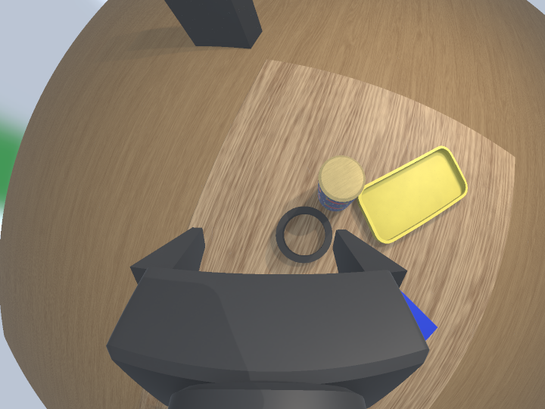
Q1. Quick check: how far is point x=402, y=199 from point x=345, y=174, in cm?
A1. 17.3

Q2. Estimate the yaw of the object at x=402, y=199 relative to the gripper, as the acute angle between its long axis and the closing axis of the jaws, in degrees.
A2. 25

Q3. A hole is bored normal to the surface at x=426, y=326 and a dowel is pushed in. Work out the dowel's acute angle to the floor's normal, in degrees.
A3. 0

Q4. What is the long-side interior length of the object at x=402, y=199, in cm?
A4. 22.5

